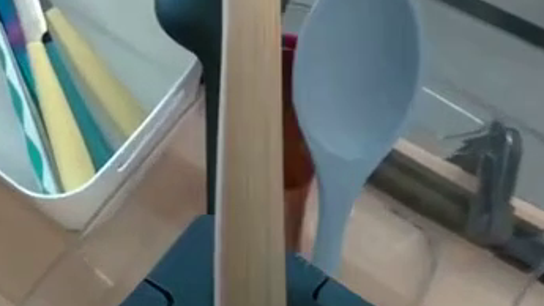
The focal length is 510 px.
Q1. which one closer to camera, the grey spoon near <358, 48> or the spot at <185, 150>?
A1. the grey spoon near <358, 48>

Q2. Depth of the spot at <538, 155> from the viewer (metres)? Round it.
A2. around 0.36 m

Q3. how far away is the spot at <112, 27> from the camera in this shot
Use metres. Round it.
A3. around 0.32 m

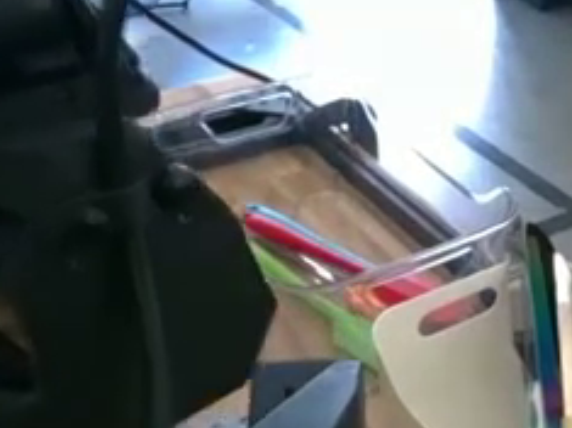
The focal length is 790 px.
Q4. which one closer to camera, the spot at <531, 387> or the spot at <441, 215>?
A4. the spot at <531, 387>

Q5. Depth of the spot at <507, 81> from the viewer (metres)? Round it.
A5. around 2.90 m

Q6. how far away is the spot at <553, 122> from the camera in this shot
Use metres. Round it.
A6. around 2.61 m

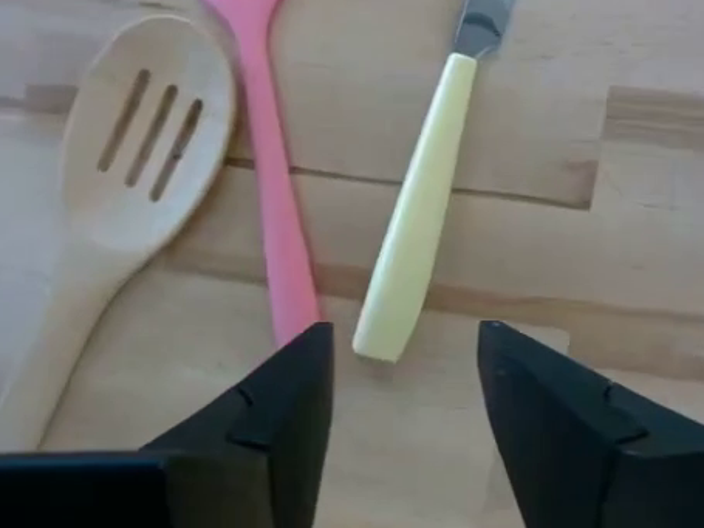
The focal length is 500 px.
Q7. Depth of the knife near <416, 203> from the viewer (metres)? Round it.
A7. around 0.17 m

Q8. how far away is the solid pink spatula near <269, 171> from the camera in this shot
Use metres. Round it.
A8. around 0.19 m

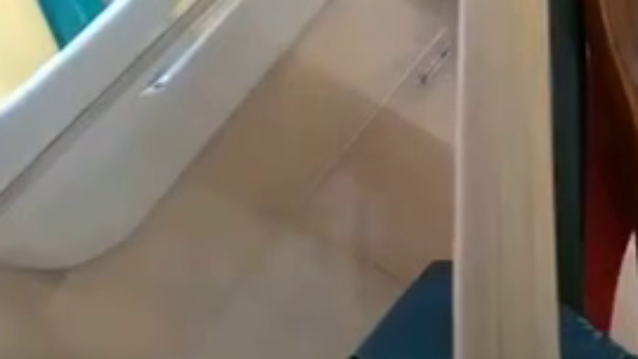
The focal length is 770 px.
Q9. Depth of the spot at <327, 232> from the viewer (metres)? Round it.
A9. around 0.18 m

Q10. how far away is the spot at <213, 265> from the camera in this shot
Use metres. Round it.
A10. around 0.18 m

